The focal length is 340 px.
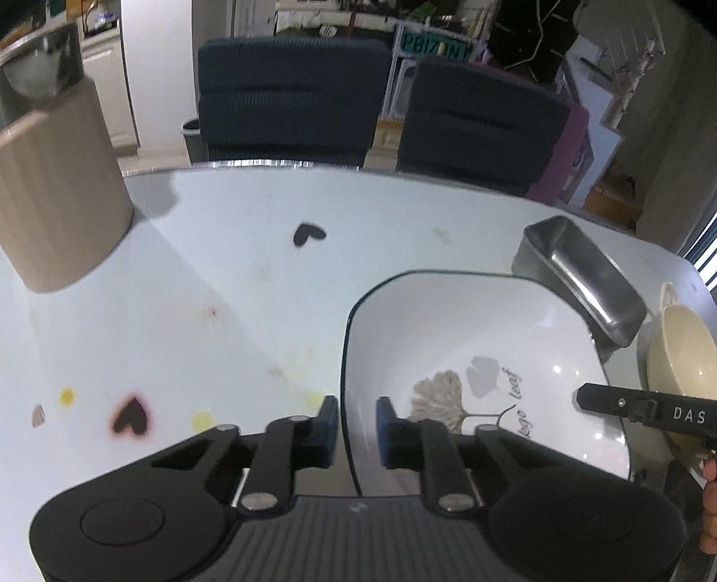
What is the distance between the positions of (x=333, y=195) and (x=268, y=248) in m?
0.10

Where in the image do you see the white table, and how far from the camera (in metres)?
(215, 287), 0.232 metres

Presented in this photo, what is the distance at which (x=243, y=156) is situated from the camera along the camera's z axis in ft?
2.18

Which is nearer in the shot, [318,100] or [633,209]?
[318,100]

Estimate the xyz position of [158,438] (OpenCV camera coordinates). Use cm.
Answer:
(-11.8, 6.6, 16.6)

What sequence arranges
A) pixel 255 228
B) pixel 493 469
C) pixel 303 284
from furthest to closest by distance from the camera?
pixel 255 228
pixel 303 284
pixel 493 469

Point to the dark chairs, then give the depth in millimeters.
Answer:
[291,98], 548 millimeters

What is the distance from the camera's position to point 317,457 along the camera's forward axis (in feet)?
0.34

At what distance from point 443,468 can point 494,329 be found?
0.485 ft

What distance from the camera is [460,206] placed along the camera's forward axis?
333mm

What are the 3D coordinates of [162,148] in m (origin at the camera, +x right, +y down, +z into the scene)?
(-1.173, -1.076, 1.559)

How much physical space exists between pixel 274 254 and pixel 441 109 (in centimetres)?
55.3

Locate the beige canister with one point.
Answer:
(58, 196)

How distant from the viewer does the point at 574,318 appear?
0.621ft

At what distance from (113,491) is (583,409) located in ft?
0.76

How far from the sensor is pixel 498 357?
0.671ft

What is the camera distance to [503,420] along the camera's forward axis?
197mm

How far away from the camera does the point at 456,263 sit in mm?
281

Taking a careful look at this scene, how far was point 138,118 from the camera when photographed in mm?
1348

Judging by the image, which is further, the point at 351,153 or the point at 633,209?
the point at 633,209

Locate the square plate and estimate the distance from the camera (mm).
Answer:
[470,349], 204 mm
